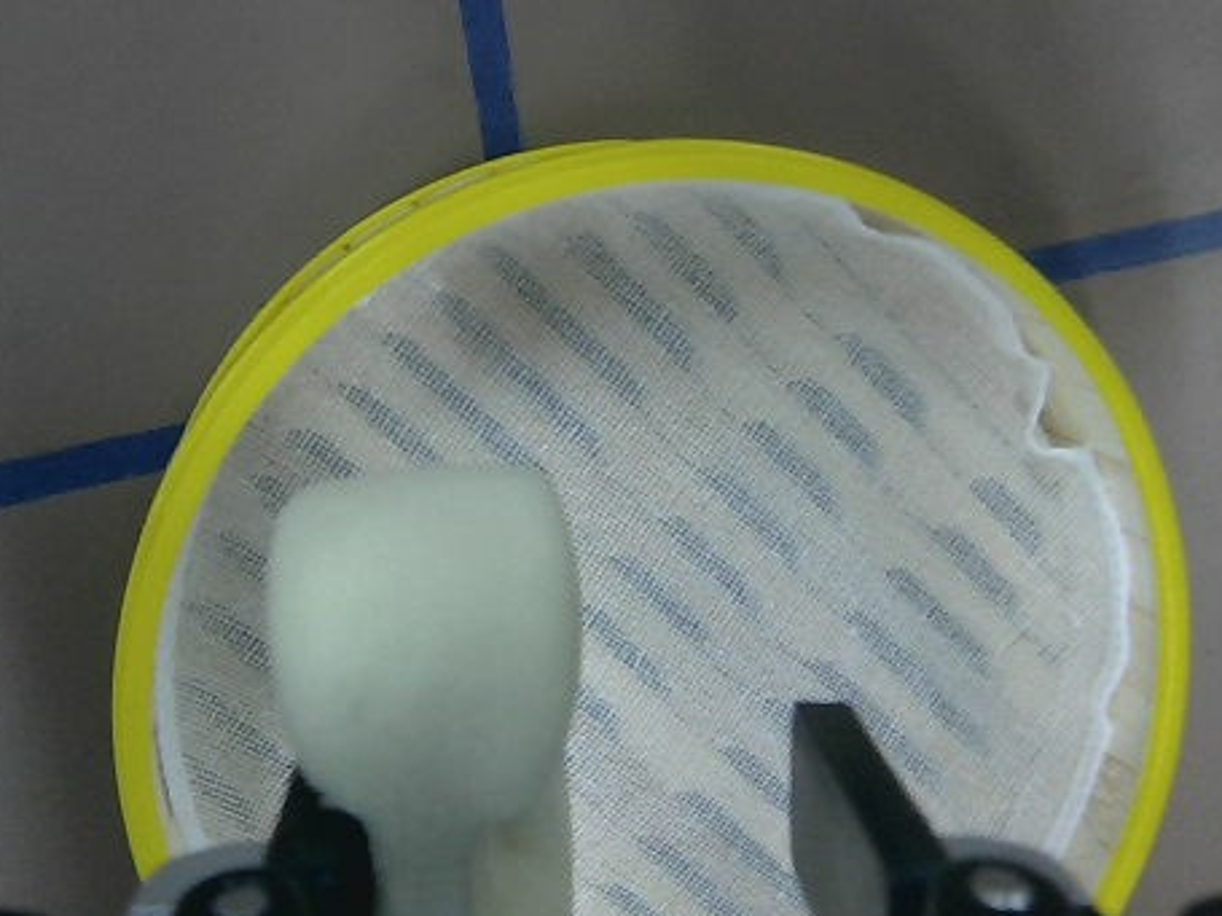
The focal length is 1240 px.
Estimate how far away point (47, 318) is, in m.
0.277
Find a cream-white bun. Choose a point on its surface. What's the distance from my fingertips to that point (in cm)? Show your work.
Where the fingertips would meet: at (578, 772), depth ≈ 16.0 cm
Cream-white bun: at (423, 646), depth ≈ 14.3 cm
Ahead = object depth - fingertip depth = 14.3 - 16.0 = -1.7 cm
Right of the fingertips ≈ -1.9 cm
Down from the fingertips ≈ -2.1 cm
Total distance = √(ahead² + right² + down²) = √((-1.7)² + (-1.9)² + (-2.1)²) = 3.3 cm
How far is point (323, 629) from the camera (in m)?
0.144
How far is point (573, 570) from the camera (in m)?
0.155
